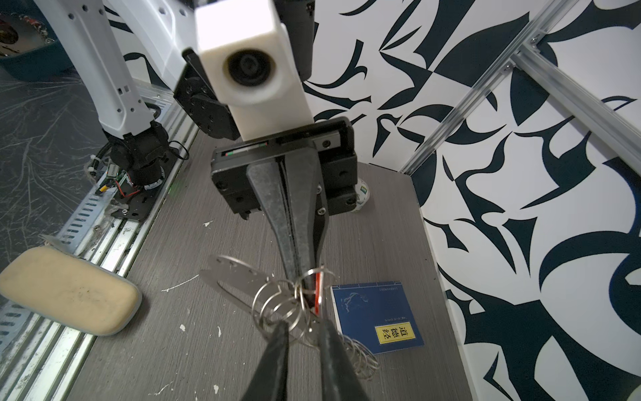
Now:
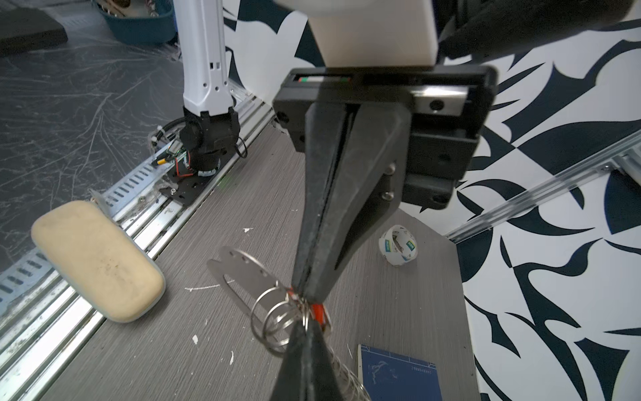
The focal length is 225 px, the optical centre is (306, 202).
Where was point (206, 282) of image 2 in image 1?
[180, 279]
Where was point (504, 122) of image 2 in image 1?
[415, 52]
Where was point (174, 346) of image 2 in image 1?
[165, 338]
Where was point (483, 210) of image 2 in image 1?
[424, 137]
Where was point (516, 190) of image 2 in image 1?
[446, 110]
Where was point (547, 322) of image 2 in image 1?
[483, 216]
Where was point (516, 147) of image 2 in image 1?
[433, 71]
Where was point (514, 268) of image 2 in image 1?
[455, 180]
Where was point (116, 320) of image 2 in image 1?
[104, 334]
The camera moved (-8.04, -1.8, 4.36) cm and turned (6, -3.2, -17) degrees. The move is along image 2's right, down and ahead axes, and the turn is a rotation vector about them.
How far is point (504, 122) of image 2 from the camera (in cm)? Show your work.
Same point in image 1: (415, 52)
Lens distortion: small, but non-square pixels can throw off triangulation
Estimated depth ≈ 54.0 cm
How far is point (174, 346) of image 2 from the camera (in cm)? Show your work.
Same point in image 1: (165, 338)
Lens distortion: small, but non-square pixels can throw off triangulation
Estimated depth ≈ 32.0 cm
